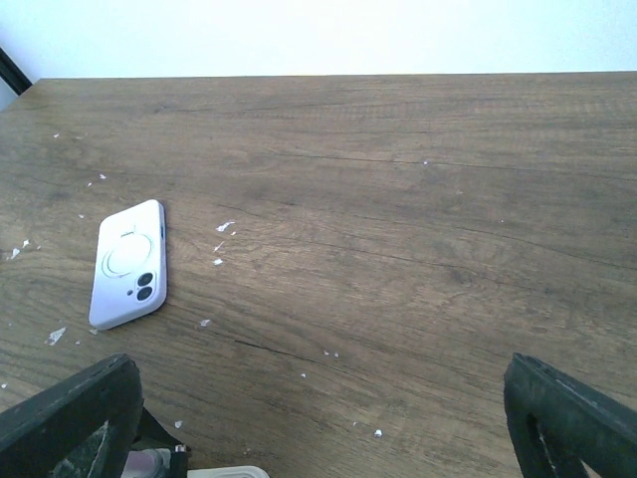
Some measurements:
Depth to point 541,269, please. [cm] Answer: 31.3
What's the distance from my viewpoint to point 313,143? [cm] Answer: 47.3
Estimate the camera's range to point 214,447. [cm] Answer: 28.7
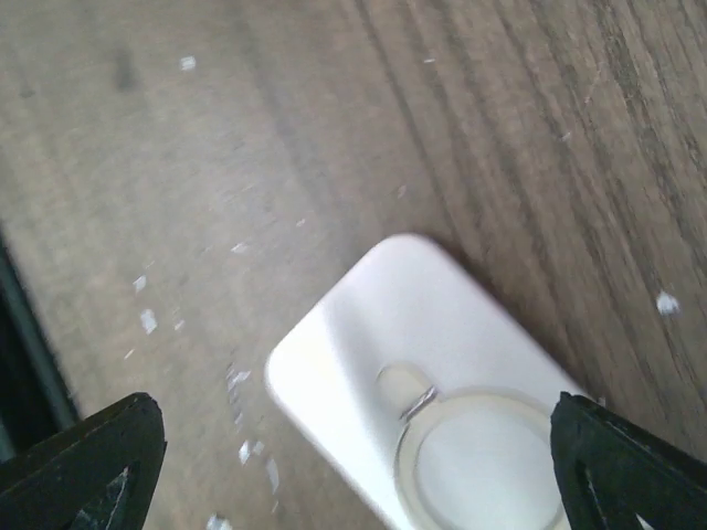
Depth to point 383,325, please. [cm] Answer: 13.5
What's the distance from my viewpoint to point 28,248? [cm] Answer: 18.4
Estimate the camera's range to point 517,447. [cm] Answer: 13.0
